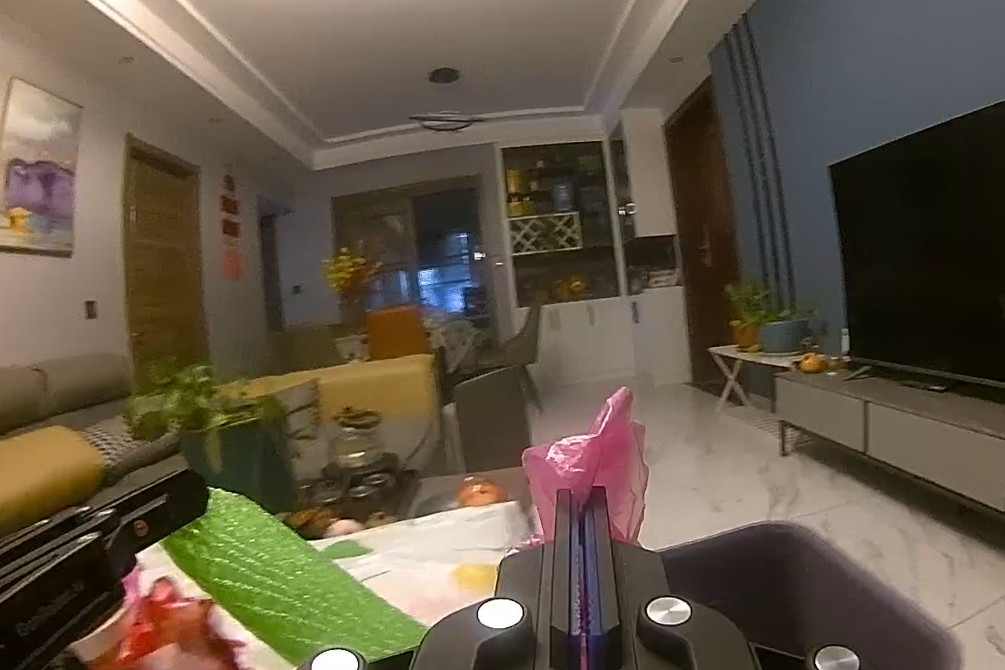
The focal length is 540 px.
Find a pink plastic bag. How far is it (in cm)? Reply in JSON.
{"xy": [596, 456], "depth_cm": 12.6}
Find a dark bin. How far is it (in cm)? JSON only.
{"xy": [826, 574], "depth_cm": 32.2}
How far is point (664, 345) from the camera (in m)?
4.598
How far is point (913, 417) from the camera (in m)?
1.396
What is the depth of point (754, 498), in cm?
190.9
